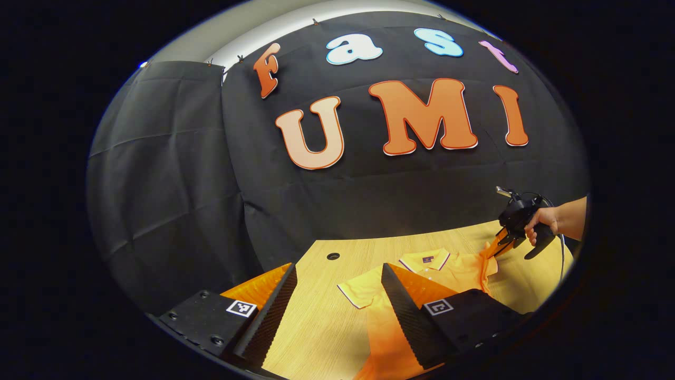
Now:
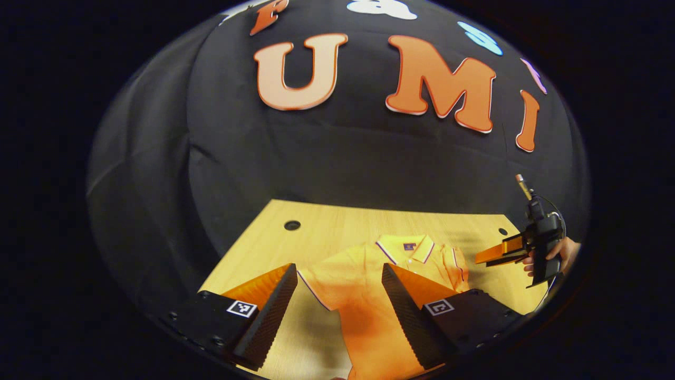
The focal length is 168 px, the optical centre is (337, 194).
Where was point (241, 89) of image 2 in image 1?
[274, 153]
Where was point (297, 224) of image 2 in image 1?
[337, 254]
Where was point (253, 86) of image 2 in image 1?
[284, 151]
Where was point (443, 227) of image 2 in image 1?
[460, 239]
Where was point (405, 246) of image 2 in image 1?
[424, 259]
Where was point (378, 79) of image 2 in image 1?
[372, 133]
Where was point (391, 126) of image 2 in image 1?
[394, 168]
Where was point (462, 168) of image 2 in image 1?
[464, 184]
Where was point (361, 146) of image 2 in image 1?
[375, 188]
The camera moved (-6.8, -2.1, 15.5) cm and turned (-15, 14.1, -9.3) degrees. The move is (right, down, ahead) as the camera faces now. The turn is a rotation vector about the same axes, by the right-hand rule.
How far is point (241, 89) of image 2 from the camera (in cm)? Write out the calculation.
Same point in image 1: (274, 153)
Lens distortion: too large to triangulate
Depth by eye ≈ 38.6 cm
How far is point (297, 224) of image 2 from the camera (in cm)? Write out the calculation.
Same point in image 1: (337, 254)
Lens distortion: too large to triangulate
Depth by eye ≈ 54.9 cm
